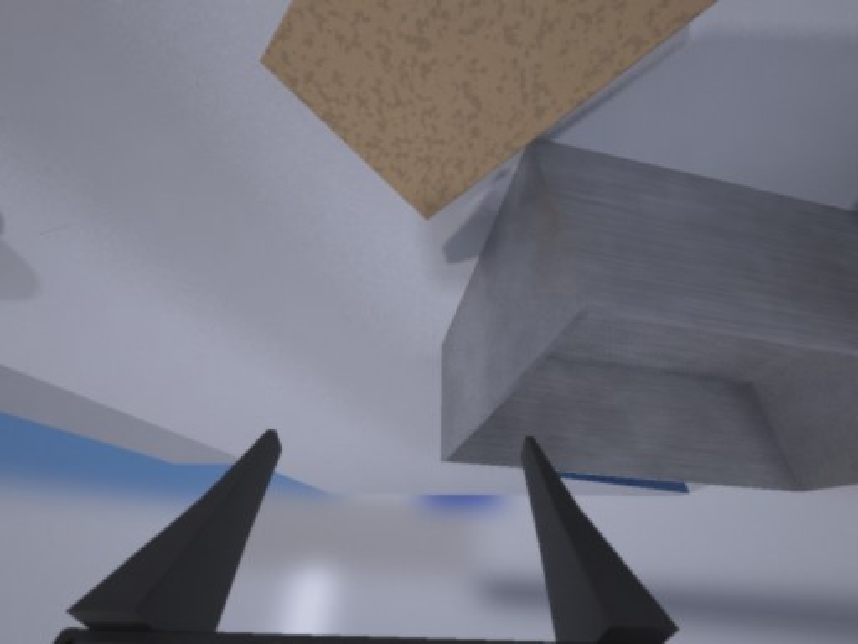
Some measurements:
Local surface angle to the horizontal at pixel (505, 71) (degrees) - 0 degrees
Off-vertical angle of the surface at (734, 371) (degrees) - 90 degrees
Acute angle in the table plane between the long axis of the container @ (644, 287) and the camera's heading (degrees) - 81 degrees
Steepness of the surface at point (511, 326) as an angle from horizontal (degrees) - 90 degrees
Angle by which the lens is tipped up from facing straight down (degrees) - 53 degrees
